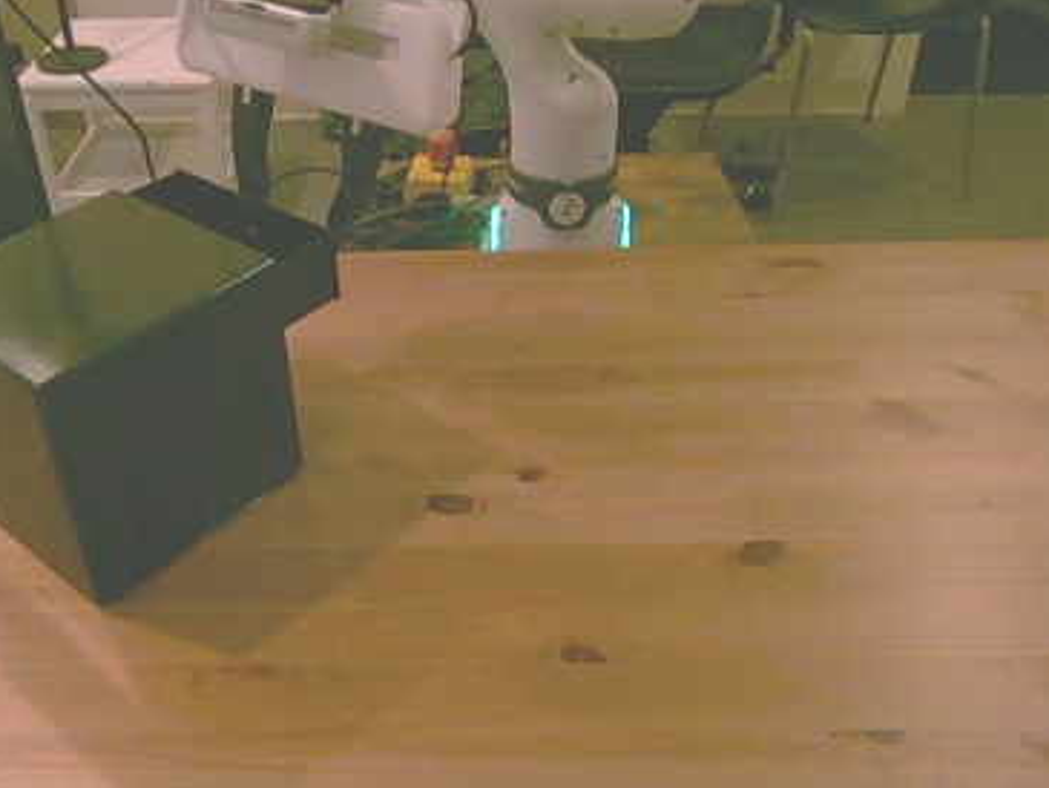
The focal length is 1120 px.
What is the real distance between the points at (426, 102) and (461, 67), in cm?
3.4
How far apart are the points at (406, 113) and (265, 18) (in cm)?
11.5
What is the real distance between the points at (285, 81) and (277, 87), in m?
0.008
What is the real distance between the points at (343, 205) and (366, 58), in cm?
9.7
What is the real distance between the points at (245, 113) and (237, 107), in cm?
0.8
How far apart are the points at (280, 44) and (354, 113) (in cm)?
6.6
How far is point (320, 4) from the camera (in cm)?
66.8
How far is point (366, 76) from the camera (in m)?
0.677
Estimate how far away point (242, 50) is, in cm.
71.7
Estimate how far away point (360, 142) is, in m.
0.701
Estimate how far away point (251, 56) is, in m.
0.715
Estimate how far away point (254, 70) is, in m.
0.717
